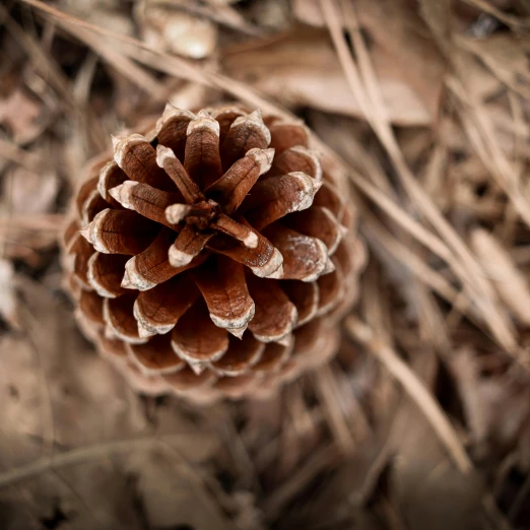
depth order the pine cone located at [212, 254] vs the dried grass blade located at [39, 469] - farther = dried grass blade
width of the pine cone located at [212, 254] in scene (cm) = 6.3
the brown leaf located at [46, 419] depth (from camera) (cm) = 17.7
